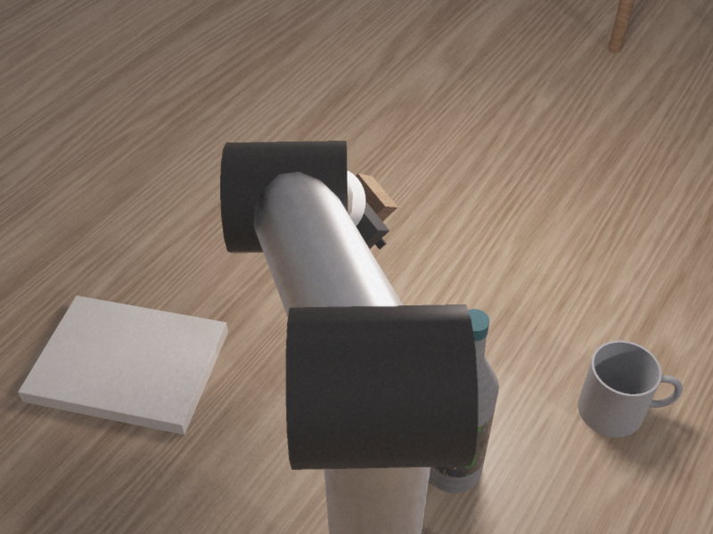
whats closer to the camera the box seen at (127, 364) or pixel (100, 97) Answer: The box seen at (127, 364)
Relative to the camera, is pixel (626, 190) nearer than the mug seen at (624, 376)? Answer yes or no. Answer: No
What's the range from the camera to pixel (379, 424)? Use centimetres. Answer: 50.2 centimeters
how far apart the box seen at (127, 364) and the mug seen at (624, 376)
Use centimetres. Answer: 69.1 centimeters
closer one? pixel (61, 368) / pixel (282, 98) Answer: Pixel (61, 368)
